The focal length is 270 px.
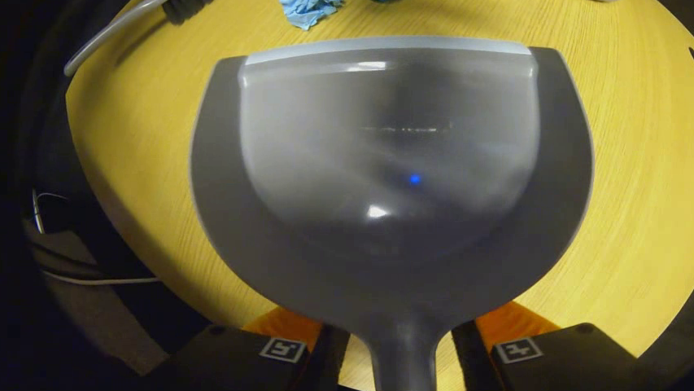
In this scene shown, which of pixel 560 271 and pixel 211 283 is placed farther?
pixel 211 283

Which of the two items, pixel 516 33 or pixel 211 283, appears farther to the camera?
pixel 211 283

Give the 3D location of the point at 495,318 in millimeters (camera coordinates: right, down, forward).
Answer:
(57, 61, 84)

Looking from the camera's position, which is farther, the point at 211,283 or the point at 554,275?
the point at 211,283

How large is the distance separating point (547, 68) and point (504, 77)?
0.108ft

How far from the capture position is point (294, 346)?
76 mm

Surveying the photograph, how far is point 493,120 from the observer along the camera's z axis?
120 millimetres

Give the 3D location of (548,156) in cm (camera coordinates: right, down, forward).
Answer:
(11.0, -2.2, 11.1)

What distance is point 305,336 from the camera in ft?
0.295

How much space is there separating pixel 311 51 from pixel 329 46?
0.011 metres

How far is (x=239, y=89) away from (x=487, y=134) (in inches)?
6.03

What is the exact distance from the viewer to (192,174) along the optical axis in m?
0.117

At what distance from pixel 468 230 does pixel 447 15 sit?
159 mm

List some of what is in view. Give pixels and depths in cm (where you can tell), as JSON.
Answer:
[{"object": "yellow table", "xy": [658, 195]}, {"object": "grey dustpan", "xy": [390, 170], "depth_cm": 13.5}]

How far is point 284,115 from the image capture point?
14.2cm

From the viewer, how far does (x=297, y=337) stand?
0.089m

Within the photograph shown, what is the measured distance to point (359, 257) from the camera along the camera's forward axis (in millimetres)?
144

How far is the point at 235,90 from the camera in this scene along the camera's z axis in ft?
0.464
